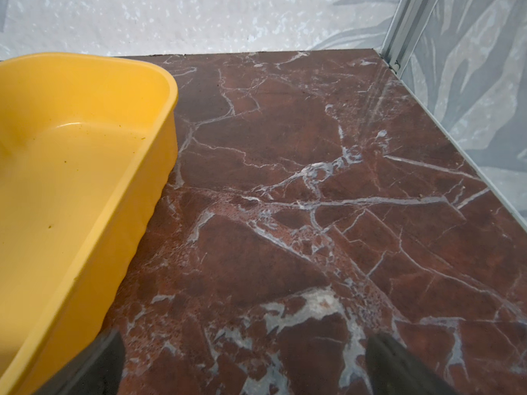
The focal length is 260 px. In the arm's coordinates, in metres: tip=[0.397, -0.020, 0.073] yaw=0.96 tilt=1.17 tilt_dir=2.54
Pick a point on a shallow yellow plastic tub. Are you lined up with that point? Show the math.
Shallow yellow plastic tub: pixel (26, 167)
Going straight down, the gripper lands at: (244, 372)
Gap right in the picture: about -0.189 m
Gap up in the picture: about 0.136 m
Picture right, in the arm's axes = (cos(yaw), sin(yaw)) = (cos(0.96), sin(0.96)) = (0.574, 0.819)
Picture up, in the arm's axes = (-sin(yaw), cos(yaw)) = (-0.819, 0.574)
Move = gap right * picture right + gap up * picture up = -0.189 * (0.574, 0.819) + 0.136 * (-0.819, 0.574) = (-0.220, -0.077) m
Goal = tip + move = (0.397, -0.020) + (-0.220, -0.077) = (0.177, -0.097) m
Distance to move = sqrt((-0.220)^2 + (-0.077)^2) = 0.233 m
Lined up (within 0.02 m)? 0.233 >= 0.02, so no
